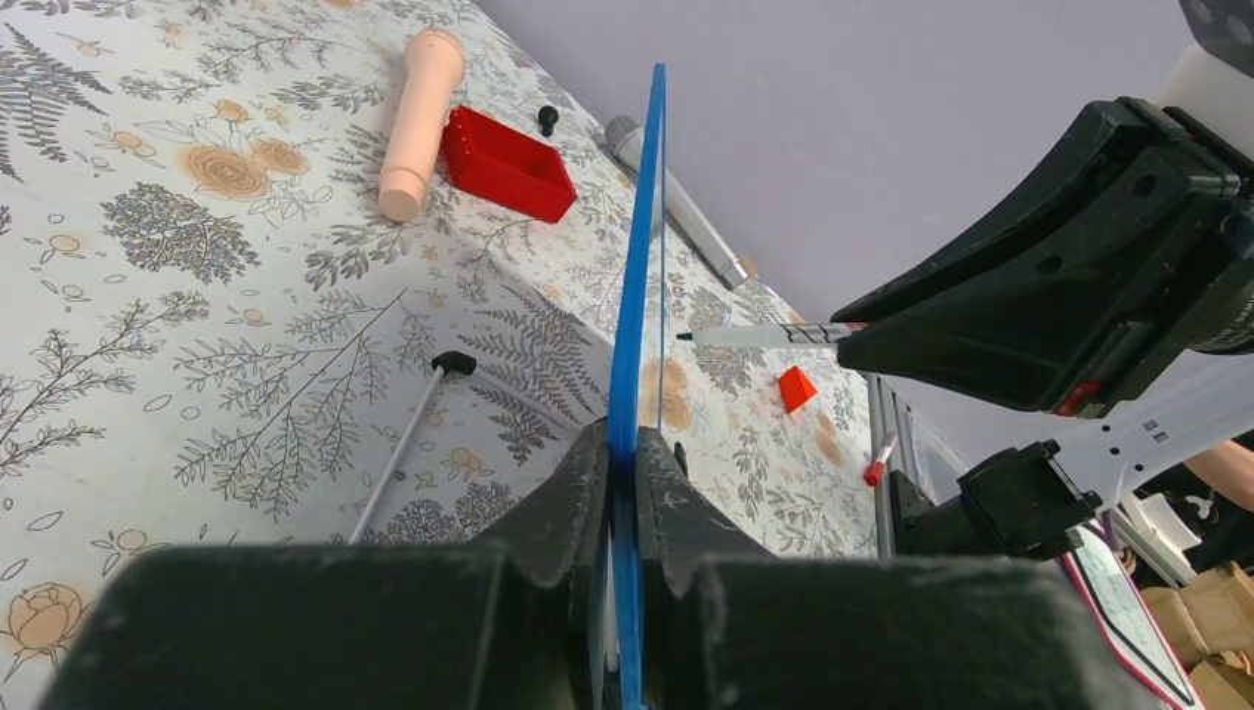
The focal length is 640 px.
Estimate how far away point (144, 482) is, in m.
0.225
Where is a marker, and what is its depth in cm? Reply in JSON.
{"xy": [785, 333], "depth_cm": 25.4}
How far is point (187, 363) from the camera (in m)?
0.261
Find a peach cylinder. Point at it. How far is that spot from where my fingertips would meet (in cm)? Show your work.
Where the fingertips would meet: pixel (620, 442), depth ≈ 14.9 cm
Peach cylinder: pixel (432, 52), depth ≈ 49.6 cm
Ahead = object depth − fingertip depth = 49.6 − 14.9 = 34.7 cm
Right of the fingertips ≈ -15.3 cm
Down from the fingertips ≈ -26.2 cm
Straight-line distance = √(ahead² + right² + down²) = √(34.7² + (-15.3)² + (-26.2)²) = 46.1 cm
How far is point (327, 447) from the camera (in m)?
0.280
